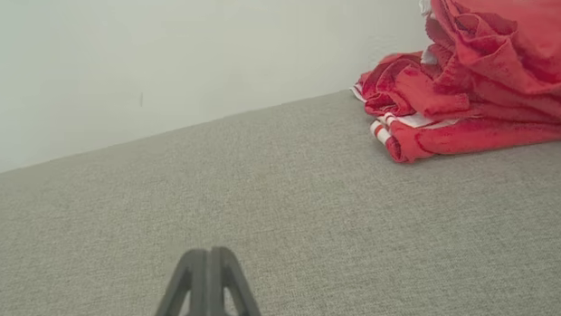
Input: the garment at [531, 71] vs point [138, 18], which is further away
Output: point [138, 18]
